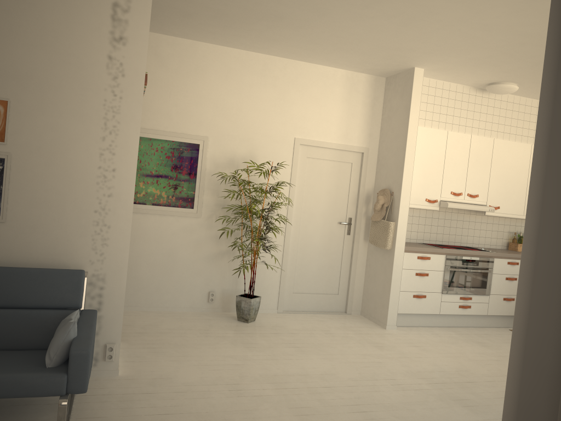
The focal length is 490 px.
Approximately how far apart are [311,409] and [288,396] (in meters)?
0.23

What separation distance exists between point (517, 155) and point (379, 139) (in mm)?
1833

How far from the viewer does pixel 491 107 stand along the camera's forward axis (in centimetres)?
599

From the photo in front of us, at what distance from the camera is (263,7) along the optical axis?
401 centimetres

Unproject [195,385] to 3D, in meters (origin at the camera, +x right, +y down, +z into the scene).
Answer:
(-0.59, 1.24, 3.38)

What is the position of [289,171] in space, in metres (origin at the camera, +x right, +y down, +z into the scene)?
(0.10, -0.41, 5.57)

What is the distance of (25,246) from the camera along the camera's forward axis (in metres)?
3.18

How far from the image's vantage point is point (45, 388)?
7.80 feet

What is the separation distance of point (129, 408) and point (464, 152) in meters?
4.71

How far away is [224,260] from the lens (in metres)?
5.39

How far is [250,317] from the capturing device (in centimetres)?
508

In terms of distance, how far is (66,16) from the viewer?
10.4ft

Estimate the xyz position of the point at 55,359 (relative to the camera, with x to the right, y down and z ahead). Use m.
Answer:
(-1.17, 0.79, 2.53)

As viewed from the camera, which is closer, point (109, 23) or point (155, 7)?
point (109, 23)

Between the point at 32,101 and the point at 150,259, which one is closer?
the point at 32,101

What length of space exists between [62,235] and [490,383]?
139 inches

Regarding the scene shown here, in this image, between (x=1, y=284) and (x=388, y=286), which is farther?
(x=388, y=286)

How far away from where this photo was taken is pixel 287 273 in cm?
567

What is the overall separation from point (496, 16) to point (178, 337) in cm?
374

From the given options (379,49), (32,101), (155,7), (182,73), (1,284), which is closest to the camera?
(1,284)

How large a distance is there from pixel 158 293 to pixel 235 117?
2.07m

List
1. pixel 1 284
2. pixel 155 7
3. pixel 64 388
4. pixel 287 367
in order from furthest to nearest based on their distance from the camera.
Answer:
pixel 155 7 → pixel 287 367 → pixel 1 284 → pixel 64 388

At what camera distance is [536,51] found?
441 cm
